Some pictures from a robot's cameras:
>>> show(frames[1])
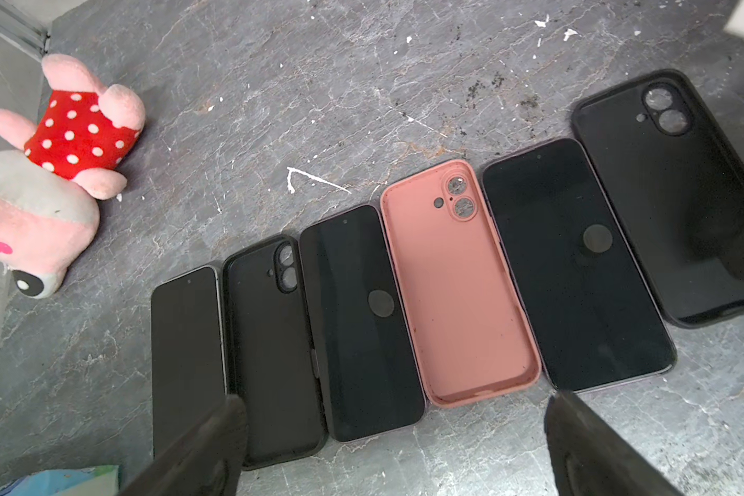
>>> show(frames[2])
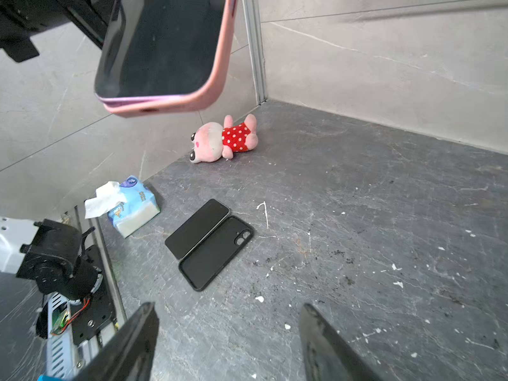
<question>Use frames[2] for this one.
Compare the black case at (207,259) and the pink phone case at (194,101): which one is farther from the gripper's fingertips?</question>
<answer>black case</answer>
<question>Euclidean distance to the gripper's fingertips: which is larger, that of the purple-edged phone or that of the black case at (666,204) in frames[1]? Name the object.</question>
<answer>black case</answer>
